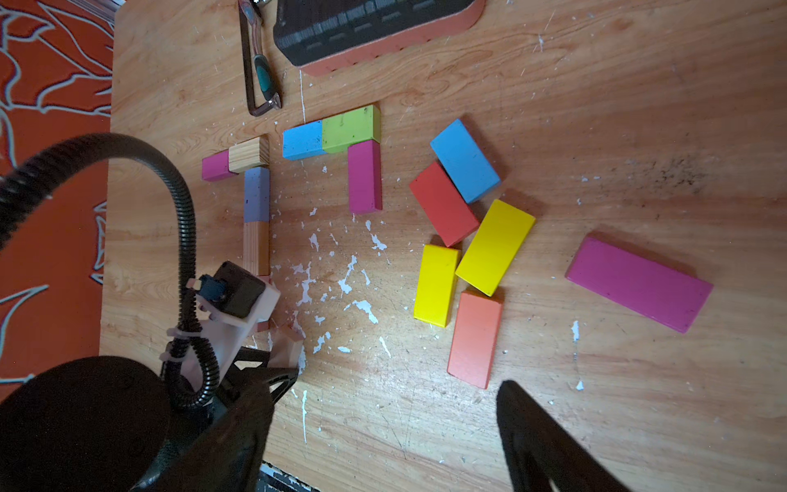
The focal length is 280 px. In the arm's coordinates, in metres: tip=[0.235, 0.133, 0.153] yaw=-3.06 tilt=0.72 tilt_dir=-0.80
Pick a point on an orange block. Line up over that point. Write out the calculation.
Orange block: at (479, 313)
Where the gripper would land: (470, 325)
Error right in the image ~ 0.007 m
Error up in the image ~ 0.009 m
Image right, in the arm's axes = (cos(yaw), sin(yaw)) = (cos(-3.06), sin(-3.06)) = (-0.997, -0.082)
Image up, in the arm's axes = (-sin(yaw), cos(yaw)) = (0.082, -0.997)
Move = error right * image right + error up * image up = 0.007 * (-0.997, -0.082) + 0.009 * (0.082, -0.997) = (-0.006, -0.010) m
Target = tip + move = (0.235, 0.133) + (-0.006, -0.010) = (0.229, 0.123) m
Distance to move = sqrt((-0.006)**2 + (-0.010)**2) = 0.012 m
Already lined up (within 0.02 m)? 0.012 < 0.02, so yes
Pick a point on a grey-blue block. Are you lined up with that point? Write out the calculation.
Grey-blue block: at (465, 165)
Where the gripper would land: (470, 325)
Error right in the image ~ -0.002 m
Error up in the image ~ 0.115 m
Image right, in the arm's axes = (cos(yaw), sin(yaw)) = (cos(-3.06), sin(-3.06)) = (-0.997, -0.082)
Image up, in the arm's axes = (-sin(yaw), cos(yaw)) = (0.082, -0.997)
Move = error right * image right + error up * image up = -0.002 * (-0.997, -0.082) + 0.115 * (0.082, -0.997) = (0.011, -0.114) m
Target = tip + move = (0.235, 0.133) + (0.011, -0.114) = (0.246, 0.019) m
Distance to move = sqrt(0.011**2 + (-0.114)**2) = 0.115 m
Lined up (within 0.02 m)? 0.115 >= 0.02, so no
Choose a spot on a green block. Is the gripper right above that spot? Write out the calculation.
Green block: at (353, 127)
Where the gripper would land: (470, 325)
Error right in the image ~ -0.106 m
Error up in the image ~ 0.163 m
Image right, in the arm's axes = (cos(yaw), sin(yaw)) = (cos(-3.06), sin(-3.06)) = (-0.997, -0.082)
Image up, in the arm's axes = (-sin(yaw), cos(yaw)) = (0.082, -0.997)
Move = error right * image right + error up * image up = -0.106 * (-0.997, -0.082) + 0.163 * (0.082, -0.997) = (0.119, -0.154) m
Target = tip + move = (0.235, 0.133) + (0.119, -0.154) = (0.354, -0.021) m
Distance to move = sqrt(0.119**2 + (-0.154)**2) = 0.195 m
Lined up (within 0.02 m)? 0.195 >= 0.02, so no
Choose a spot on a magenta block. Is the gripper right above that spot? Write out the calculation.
Magenta block: at (668, 296)
Where the gripper would land: (470, 325)
Error right in the image ~ 0.109 m
Error up in the image ~ 0.027 m
Image right, in the arm's axes = (cos(yaw), sin(yaw)) = (cos(-3.06), sin(-3.06)) = (-0.997, -0.082)
Image up, in the arm's axes = (-sin(yaw), cos(yaw)) = (0.082, -0.997)
Move = error right * image right + error up * image up = 0.109 * (-0.997, -0.082) + 0.027 * (0.082, -0.997) = (-0.106, -0.036) m
Target = tip + move = (0.235, 0.133) + (-0.106, -0.036) = (0.129, 0.097) m
Distance to move = sqrt((-0.106)**2 + (-0.036)**2) = 0.112 m
Lined up (within 0.02 m)? 0.112 >= 0.02, so no
